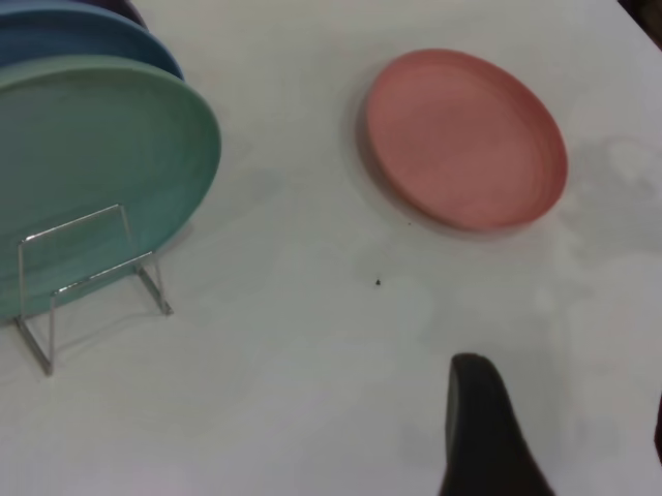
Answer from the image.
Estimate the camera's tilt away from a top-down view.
33 deg
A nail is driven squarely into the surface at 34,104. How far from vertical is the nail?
90 deg
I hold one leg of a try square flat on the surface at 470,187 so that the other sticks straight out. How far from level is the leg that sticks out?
90 deg
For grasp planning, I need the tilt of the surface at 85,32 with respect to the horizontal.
81 deg
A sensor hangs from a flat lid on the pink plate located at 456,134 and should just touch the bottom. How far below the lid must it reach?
0.014 m
